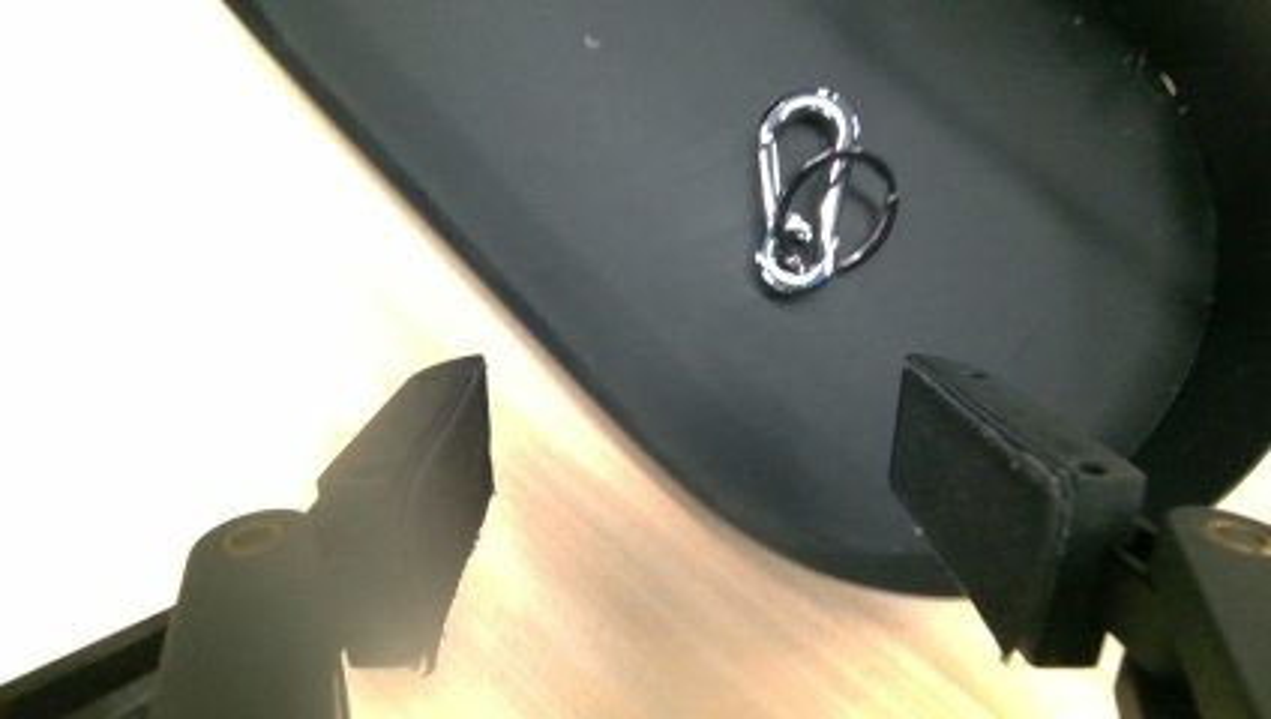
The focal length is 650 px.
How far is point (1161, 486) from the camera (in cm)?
14.0
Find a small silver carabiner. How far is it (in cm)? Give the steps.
Pixel: (786, 274)
Endpoints: (805, 289), (810, 92)
Size in pixels = √((810 − 805)² + (289 − 92)²) = 197 px
Physical size ≈ 4.9 cm
Distance from the camera = focal length × physical size ÷ size in pixels = 650 × 4.9 ÷ 197 = 16.2 cm
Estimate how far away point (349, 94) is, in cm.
16.6
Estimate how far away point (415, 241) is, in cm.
16.5
